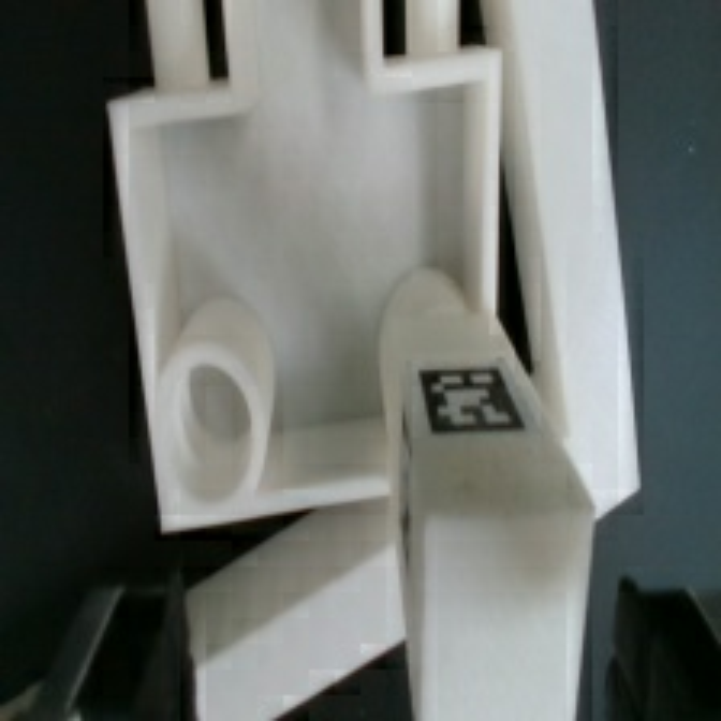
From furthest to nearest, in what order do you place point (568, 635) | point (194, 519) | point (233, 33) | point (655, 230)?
point (655, 230) → point (194, 519) → point (233, 33) → point (568, 635)

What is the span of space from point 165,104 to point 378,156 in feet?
0.212

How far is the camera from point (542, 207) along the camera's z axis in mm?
142

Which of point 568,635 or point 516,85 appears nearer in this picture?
point 568,635

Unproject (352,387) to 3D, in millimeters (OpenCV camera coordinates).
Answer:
(-5, 7, 179)

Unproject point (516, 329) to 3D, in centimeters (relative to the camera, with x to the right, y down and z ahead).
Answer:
(5.2, -0.5, 17.6)

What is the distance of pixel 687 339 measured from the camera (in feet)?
0.605

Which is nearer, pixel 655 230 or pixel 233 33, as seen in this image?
pixel 233 33

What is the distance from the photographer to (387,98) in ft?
0.527

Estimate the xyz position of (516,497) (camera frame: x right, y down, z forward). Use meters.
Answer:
(0.028, 0.015, 0.093)

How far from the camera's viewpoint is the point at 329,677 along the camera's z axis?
0.168m

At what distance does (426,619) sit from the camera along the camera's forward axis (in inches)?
3.68

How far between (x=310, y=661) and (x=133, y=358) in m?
0.082

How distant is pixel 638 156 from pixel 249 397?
13.4 cm

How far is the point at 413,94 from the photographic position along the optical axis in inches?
6.33

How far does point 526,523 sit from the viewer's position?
0.091m

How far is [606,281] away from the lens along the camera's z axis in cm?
14.6

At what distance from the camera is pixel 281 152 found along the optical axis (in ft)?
0.531

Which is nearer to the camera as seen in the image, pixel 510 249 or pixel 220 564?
pixel 510 249

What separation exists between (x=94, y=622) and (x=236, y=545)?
4.62 inches

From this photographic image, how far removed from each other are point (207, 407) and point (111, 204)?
4.7cm

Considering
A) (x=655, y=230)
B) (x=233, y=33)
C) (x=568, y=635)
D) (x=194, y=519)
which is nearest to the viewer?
(x=568, y=635)

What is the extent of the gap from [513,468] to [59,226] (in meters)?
0.146
